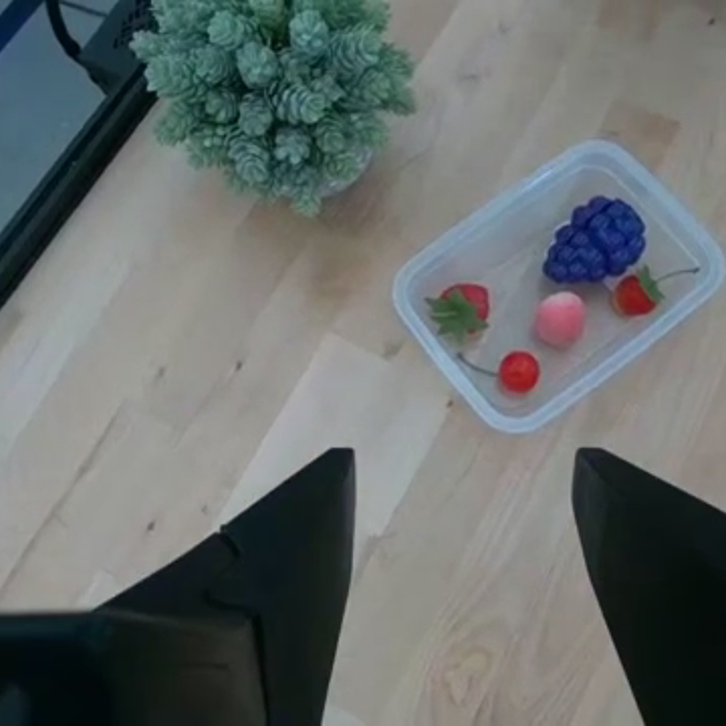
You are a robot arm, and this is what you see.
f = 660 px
<question>how far ahead of the gripper tips is the pale-green spiky ball seen at column 277, row 73 along its axis
Roughly is fine.</question>
<answer>27 centimeters</answer>
<question>Relative to the gripper, how far over to the left or right is the peach-coloured ball seen at column 559, row 313? Roughly is fine.</question>
<answer>Right by 8 centimeters</answer>
<question>Aligning with the pale-green spiky ball seen at column 277, row 73. Lateral correction? Vertical correction? Roughly is fine.</question>
<answer>Left by 8 centimeters; up by 8 centimeters</answer>
<question>What forward distance along the gripper's axis separates the fingertips from the peach-coloured ball seen at column 559, row 313? Roughly is fine.</question>
<answer>29 centimeters</answer>
